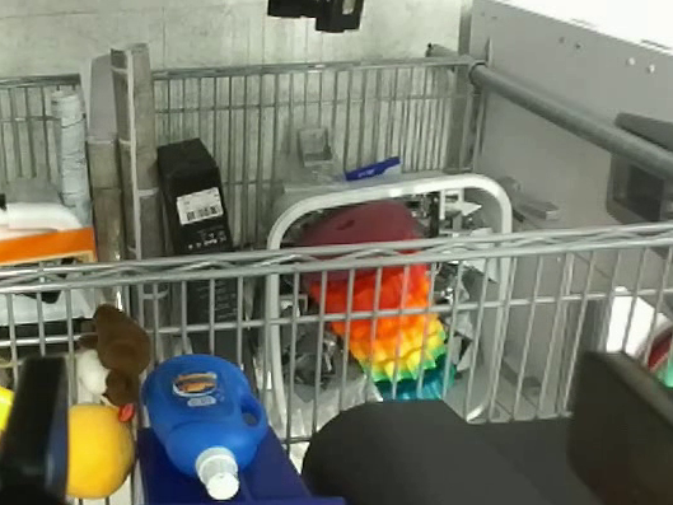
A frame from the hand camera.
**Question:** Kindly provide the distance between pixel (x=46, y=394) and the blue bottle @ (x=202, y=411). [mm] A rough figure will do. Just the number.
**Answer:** 469

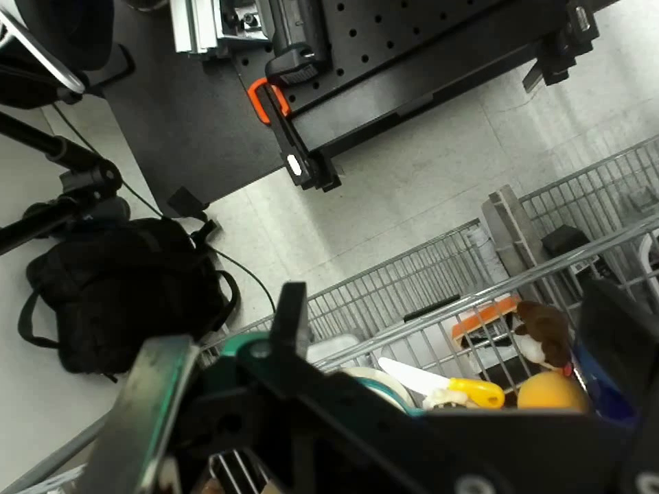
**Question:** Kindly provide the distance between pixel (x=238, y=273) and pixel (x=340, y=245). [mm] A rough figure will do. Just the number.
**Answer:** 285

